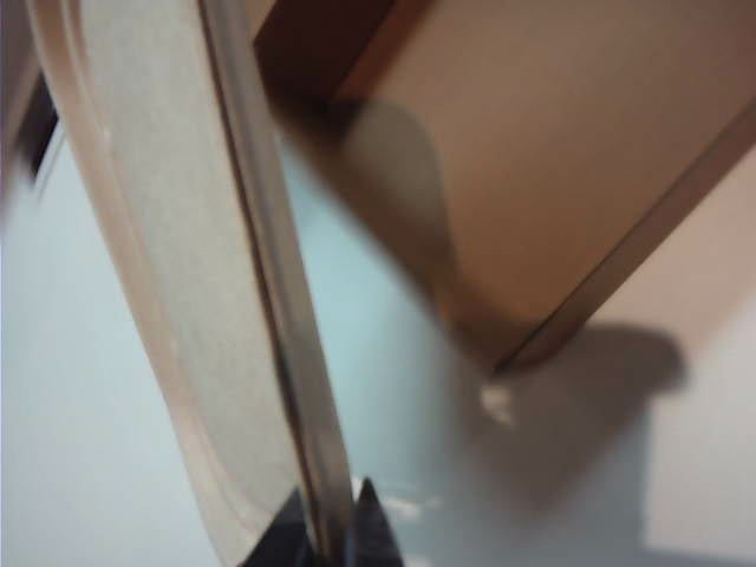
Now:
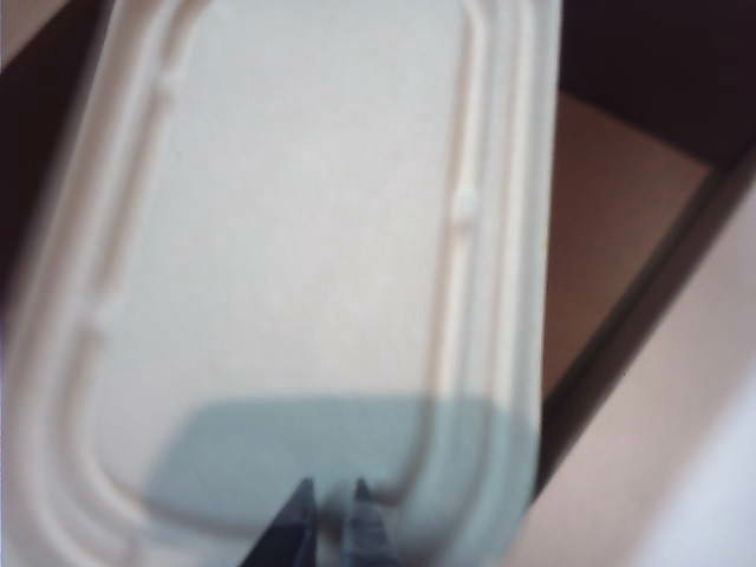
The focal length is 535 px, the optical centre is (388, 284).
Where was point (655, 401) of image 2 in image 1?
out of view
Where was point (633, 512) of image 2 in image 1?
out of view
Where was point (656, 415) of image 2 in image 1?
out of view
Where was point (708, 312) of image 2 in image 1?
out of view
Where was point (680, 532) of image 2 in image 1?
out of view
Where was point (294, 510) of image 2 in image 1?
on the gripper
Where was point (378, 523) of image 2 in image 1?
on the gripper
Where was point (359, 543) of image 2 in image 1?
on the gripper
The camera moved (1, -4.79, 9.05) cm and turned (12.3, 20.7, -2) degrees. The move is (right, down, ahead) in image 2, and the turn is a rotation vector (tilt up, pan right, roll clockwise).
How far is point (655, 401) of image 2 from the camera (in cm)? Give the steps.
Match in image 1: out of view, so can't triangulate
Depth by eye: about 14.9 cm
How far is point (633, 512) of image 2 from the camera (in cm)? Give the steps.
Match in image 1: out of view, so can't triangulate
Depth by eye: about 14.2 cm
